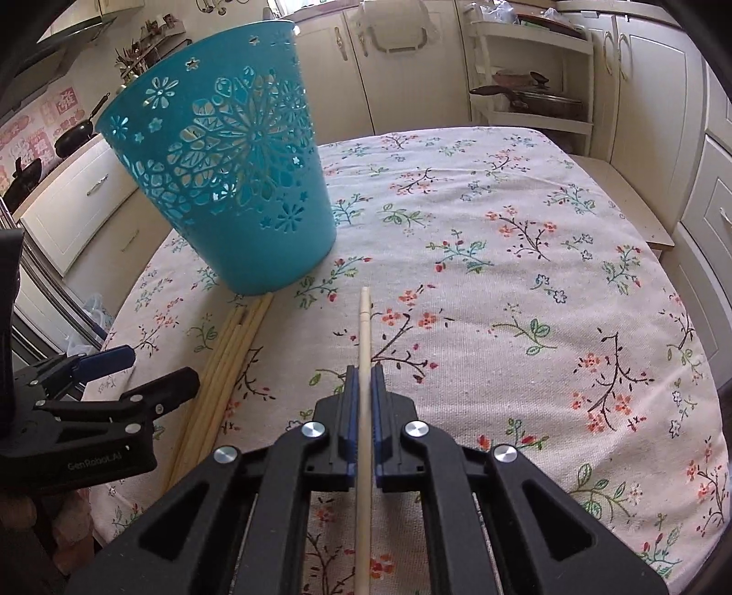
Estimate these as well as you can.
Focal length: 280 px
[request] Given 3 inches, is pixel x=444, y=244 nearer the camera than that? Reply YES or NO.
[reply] NO
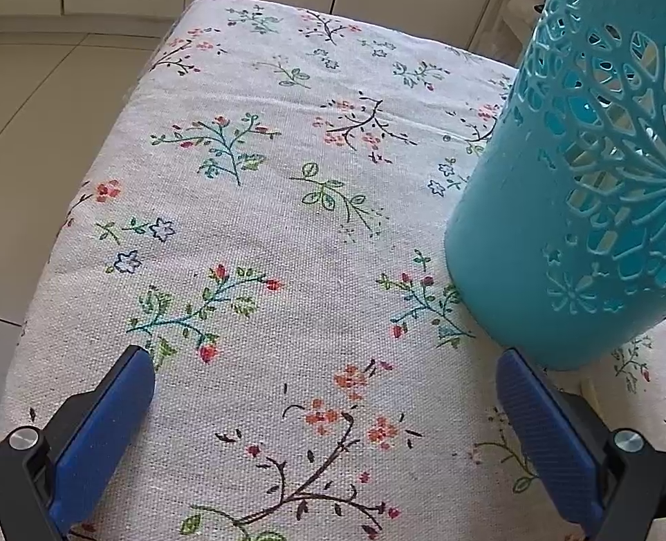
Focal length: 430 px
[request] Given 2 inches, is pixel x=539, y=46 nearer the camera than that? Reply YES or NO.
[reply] NO
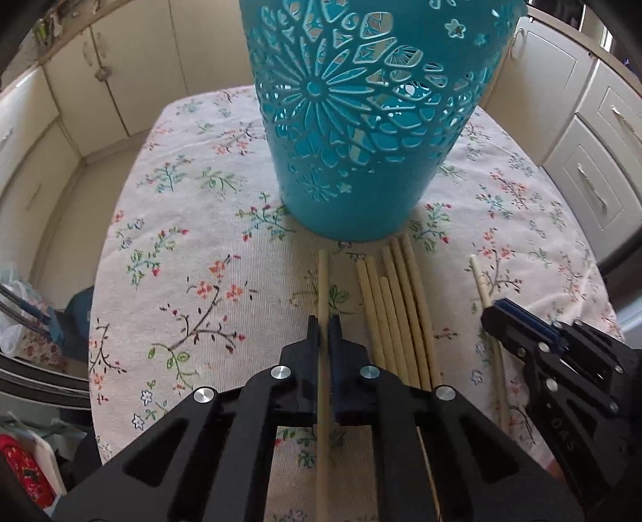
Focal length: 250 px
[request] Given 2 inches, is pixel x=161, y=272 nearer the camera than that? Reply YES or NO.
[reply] NO
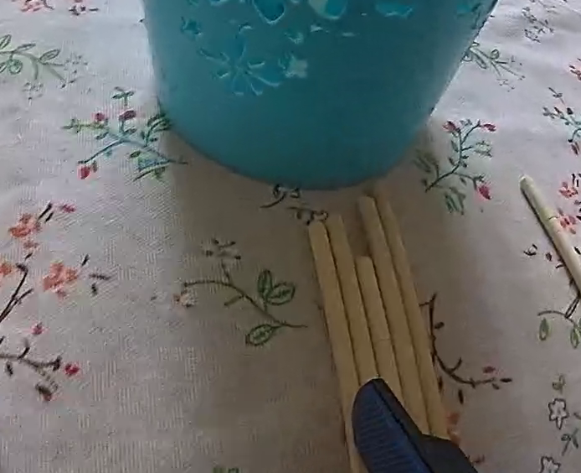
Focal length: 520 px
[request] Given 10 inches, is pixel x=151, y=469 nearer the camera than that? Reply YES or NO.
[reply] YES
